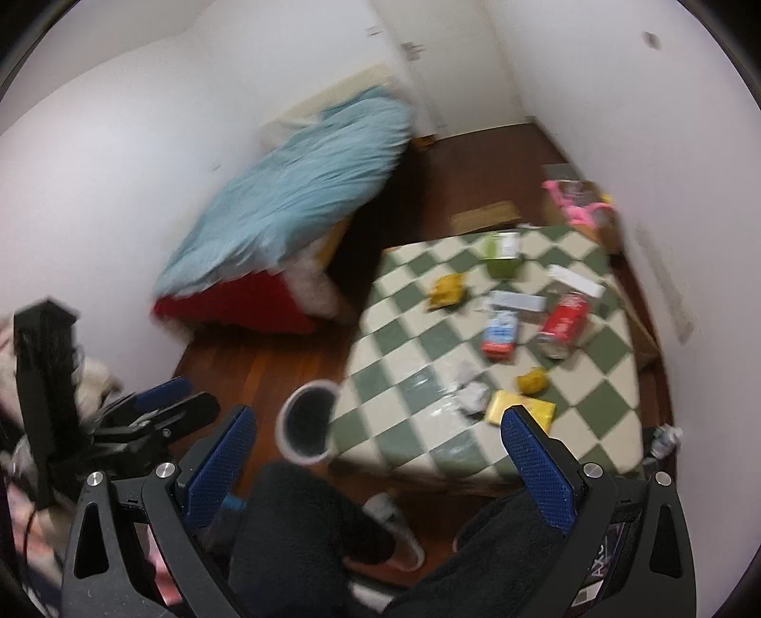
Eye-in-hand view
How wide is the yellow wrapper at x=447, y=290 from the gripper's point of view? roughly 7.5 centimetres
The small carton at x=500, y=333 and the white-rimmed bin at x=307, y=421: which is further from the camera? It's the white-rimmed bin.
Is the green box at x=504, y=255 or the red can at x=564, y=323 the nearer one? The red can, by the look of it.
How far away from the viewer does the green-and-cream checkered table at x=404, y=333 sit? About 59.8 centimetres from the camera.
